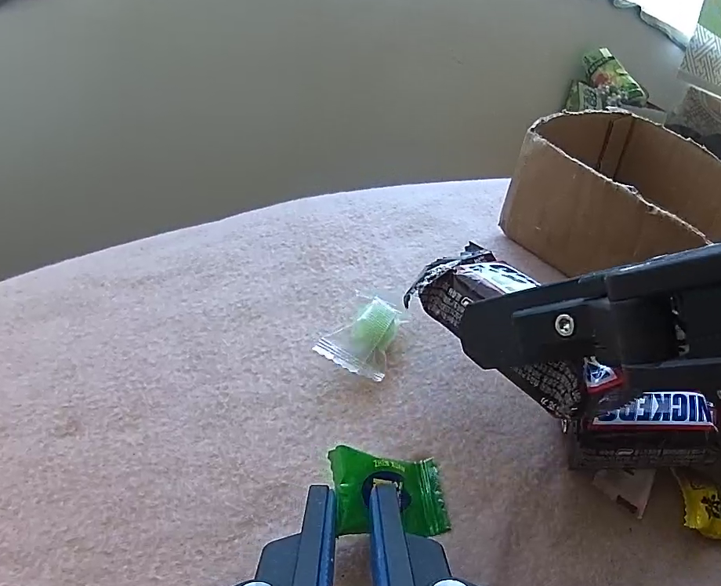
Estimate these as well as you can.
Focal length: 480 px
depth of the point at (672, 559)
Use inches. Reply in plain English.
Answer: Relative to the camera, the point at (672, 559) sits at a depth of 4.6 inches.
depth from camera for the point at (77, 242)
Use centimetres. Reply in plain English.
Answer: The estimated depth of the point at (77, 242) from the camera is 56.4 centimetres.
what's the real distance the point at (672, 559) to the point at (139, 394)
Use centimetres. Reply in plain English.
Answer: The segment joining the point at (672, 559) and the point at (139, 394) has a length of 19.2 centimetres.
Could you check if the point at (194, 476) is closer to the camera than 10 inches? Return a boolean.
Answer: true
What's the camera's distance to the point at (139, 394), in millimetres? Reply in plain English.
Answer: From the lens, the point at (139, 394) is about 153 millimetres away.
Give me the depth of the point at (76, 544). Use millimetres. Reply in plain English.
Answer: Measured from the camera, the point at (76, 544) is 108 millimetres away.
